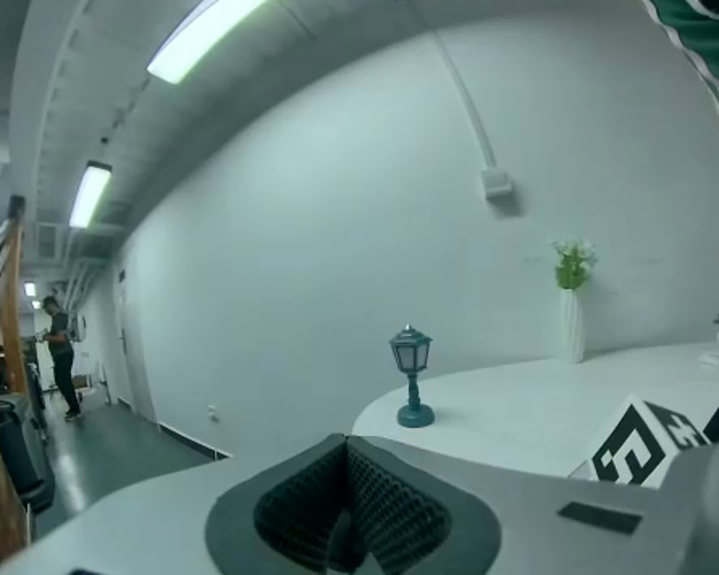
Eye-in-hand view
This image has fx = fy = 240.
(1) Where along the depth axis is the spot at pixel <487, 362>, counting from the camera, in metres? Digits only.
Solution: 0.747
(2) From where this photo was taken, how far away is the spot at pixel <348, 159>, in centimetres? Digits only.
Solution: 98.7
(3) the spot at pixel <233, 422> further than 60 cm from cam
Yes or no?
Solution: Yes
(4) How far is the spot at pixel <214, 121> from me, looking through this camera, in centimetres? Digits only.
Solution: 144.3
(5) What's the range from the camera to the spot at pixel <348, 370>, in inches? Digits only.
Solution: 37.7
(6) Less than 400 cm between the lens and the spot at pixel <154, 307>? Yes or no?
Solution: Yes
